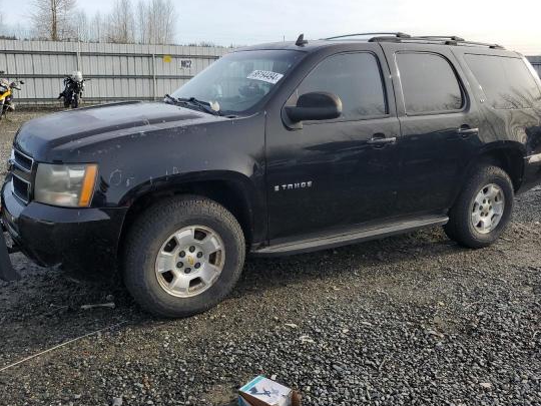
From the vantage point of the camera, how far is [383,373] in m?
3.00

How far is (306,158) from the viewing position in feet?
12.4

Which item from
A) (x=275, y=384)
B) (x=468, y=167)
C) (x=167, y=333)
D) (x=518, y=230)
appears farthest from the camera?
(x=518, y=230)

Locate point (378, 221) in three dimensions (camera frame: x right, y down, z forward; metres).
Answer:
(0.89, 0.15, 4.35)

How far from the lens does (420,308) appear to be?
3848mm

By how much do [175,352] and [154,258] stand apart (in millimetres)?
597

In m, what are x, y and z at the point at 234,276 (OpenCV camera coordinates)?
(-0.25, 0.51, 3.67)

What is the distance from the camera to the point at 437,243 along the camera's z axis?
17.4ft

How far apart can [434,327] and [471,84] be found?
7.84 feet

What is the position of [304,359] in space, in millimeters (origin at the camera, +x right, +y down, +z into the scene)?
(196, 916, 3103)

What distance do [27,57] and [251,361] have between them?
16.3m

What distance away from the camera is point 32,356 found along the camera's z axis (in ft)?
9.99

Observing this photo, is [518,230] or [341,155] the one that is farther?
[518,230]

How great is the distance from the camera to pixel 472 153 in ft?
15.5

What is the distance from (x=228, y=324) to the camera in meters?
3.53

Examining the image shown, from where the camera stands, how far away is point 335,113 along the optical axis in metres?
3.68

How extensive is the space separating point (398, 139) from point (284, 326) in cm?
177

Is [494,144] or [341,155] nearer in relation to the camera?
[341,155]

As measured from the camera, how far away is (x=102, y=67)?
57.8 ft

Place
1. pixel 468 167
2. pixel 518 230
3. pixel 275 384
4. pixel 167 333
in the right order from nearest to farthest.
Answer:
pixel 275 384 → pixel 167 333 → pixel 468 167 → pixel 518 230

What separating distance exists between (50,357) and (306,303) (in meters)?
1.76

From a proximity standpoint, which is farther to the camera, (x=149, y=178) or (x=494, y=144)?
(x=494, y=144)

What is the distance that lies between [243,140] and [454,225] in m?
2.43
